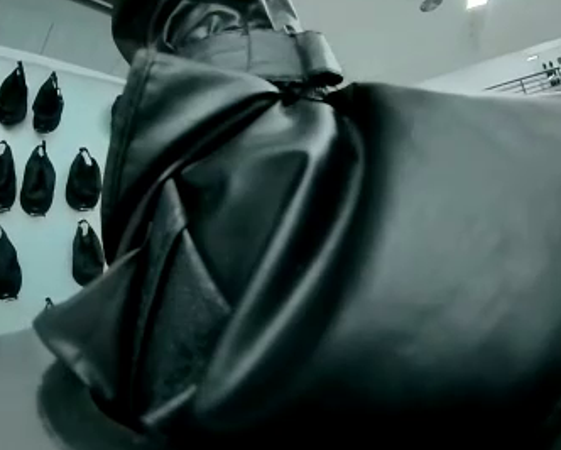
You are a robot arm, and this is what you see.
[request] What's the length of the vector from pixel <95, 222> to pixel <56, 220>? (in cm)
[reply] Around 16.6 cm.
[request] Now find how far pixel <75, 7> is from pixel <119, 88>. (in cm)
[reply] Around 57.9 cm.
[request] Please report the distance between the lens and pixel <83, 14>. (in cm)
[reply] Around 89.1 cm.
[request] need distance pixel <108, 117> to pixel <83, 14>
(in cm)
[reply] Around 67.1 cm.
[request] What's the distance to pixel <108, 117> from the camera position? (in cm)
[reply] Around 103.5 cm.
